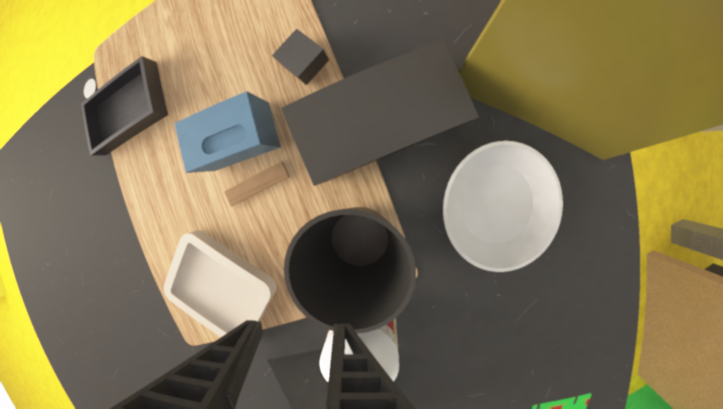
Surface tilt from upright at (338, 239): 90 degrees
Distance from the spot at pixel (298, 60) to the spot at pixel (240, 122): 7 centimeters
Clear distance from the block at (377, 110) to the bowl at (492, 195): 2 centimeters
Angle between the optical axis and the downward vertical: 8 degrees
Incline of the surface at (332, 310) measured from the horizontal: 83 degrees
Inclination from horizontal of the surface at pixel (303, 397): 90 degrees
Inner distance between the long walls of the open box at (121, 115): 5 centimeters
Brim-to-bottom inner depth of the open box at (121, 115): 2 centimeters
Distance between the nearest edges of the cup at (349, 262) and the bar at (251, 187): 5 centimeters
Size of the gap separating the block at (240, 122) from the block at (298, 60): 3 centimeters
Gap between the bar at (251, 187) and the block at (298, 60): 7 centimeters
